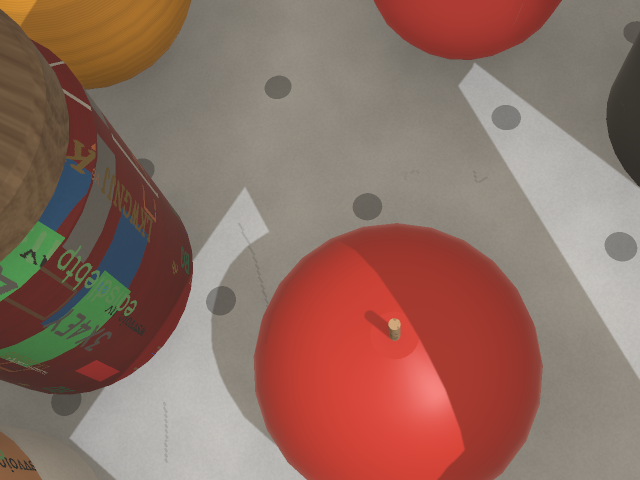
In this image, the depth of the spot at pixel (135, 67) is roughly 24.5cm.
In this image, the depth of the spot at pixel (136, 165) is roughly 19.5cm.
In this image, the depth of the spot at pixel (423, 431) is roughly 15.6cm.
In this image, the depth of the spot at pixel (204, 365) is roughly 23.1cm.
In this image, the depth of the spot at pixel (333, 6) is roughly 27.6cm.
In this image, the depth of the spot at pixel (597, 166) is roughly 24.2cm.
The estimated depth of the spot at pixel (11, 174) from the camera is 13.8cm.
